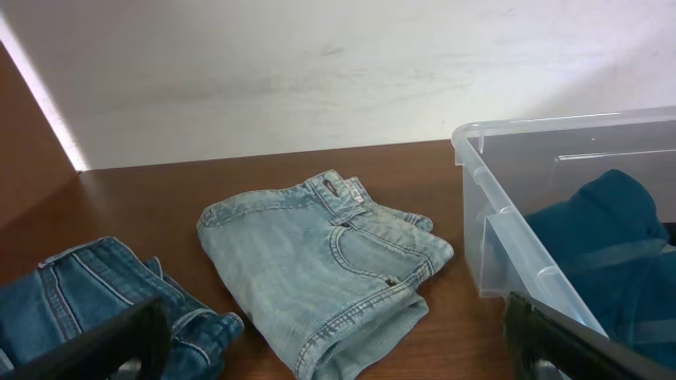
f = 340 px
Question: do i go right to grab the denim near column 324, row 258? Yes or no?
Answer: No.

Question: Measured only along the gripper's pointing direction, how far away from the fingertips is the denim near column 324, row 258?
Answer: 20.4 centimeters.

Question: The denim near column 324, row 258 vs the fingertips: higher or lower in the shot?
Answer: Higher.

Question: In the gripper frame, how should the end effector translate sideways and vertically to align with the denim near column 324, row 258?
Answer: 1.4 centimeters left and 13.6 centimeters down.

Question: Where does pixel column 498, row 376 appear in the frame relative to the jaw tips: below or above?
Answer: Below.

